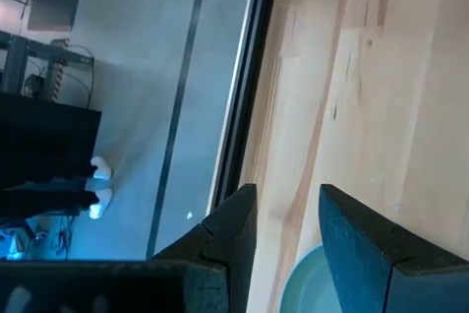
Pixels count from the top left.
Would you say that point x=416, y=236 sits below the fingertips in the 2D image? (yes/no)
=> Yes
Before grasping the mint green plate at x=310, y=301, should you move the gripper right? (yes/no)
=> Yes
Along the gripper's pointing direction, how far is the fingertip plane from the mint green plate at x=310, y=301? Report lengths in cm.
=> 13.9 cm
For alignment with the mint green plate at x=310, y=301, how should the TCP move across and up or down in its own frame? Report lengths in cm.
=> Right: 3.5 cm, then down: 19.3 cm
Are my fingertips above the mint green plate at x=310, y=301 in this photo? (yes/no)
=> Yes
